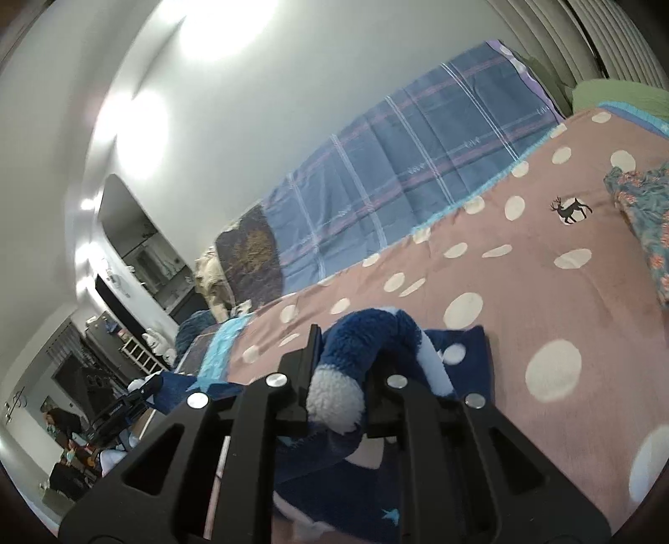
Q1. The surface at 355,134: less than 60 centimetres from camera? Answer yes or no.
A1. No

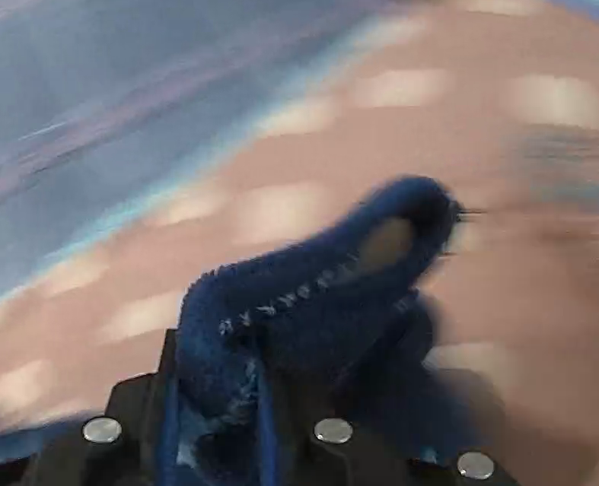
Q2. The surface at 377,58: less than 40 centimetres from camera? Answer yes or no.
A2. No

